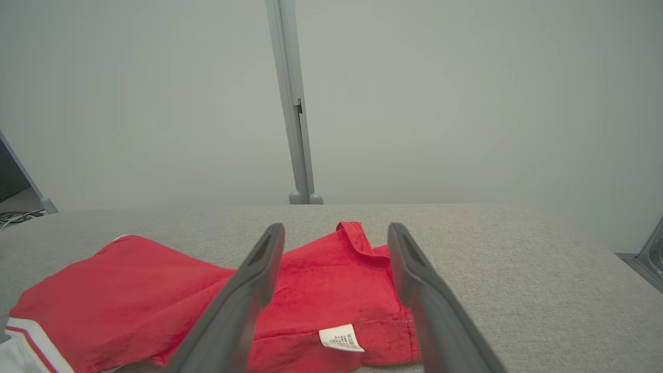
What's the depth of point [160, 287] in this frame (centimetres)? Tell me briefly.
24.0 centimeters, roughly.
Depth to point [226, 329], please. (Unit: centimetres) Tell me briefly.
Depth: 6.2 centimeters.
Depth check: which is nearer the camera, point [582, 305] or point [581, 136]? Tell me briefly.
Point [582, 305].
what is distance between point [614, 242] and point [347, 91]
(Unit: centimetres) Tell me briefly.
86.8 centimeters
